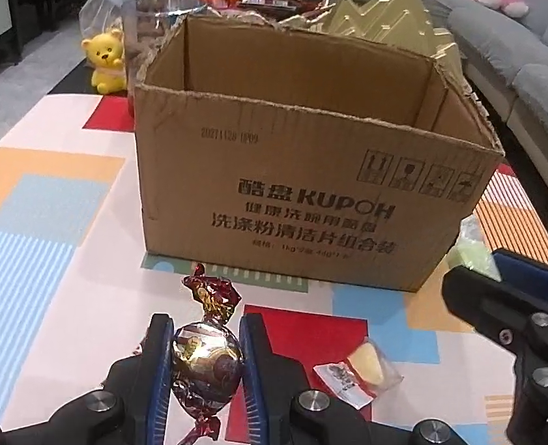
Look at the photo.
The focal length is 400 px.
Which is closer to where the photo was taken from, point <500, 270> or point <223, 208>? point <500, 270>
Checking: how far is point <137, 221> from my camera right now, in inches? about 13.3 in
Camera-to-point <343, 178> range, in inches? about 9.5 in
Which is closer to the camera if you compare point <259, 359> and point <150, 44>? point <259, 359>
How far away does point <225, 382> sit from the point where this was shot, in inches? about 4.1 in
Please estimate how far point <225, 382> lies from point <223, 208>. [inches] about 6.8 in
